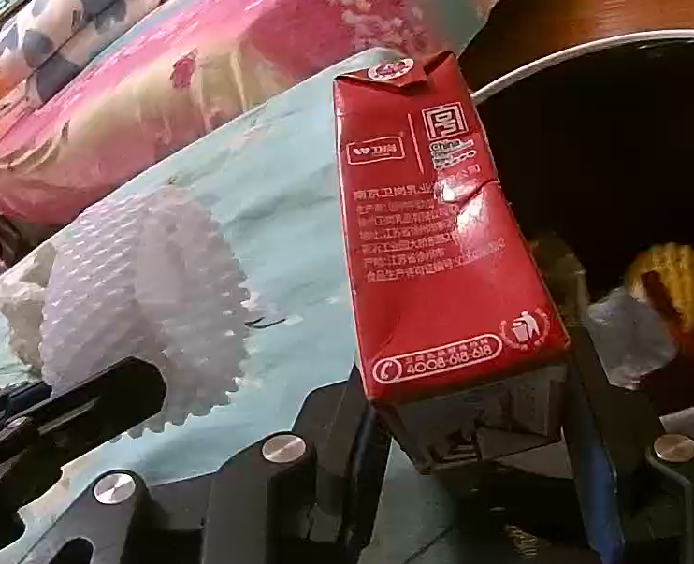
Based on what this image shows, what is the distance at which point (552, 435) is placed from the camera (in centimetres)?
10.0

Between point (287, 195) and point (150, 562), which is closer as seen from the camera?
point (150, 562)

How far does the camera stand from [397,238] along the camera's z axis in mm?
100

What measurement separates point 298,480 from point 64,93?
5.325ft

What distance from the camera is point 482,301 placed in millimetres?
89

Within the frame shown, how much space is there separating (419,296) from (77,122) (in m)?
1.165

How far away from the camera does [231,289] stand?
0.204 meters

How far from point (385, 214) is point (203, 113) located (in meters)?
0.734

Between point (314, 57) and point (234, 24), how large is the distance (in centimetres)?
12.7

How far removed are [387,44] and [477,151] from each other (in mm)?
833

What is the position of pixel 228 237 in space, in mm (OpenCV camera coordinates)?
(-72, -25, 344)

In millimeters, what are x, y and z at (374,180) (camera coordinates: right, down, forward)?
(5, -19, 109)

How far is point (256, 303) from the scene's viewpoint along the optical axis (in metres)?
0.287

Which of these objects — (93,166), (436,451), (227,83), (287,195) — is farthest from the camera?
(93,166)

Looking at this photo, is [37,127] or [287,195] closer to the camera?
[287,195]

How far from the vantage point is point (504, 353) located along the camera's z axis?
0.275ft

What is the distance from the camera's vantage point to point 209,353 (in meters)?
0.193

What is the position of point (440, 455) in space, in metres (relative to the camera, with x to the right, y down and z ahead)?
(0.016, 0.032, 0.101)

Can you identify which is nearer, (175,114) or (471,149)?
(471,149)

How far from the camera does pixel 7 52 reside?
5.034ft

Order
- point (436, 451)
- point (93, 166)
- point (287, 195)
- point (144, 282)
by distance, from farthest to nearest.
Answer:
point (93, 166) > point (287, 195) > point (144, 282) > point (436, 451)

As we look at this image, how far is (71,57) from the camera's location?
5.108 feet

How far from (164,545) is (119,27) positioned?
1797mm
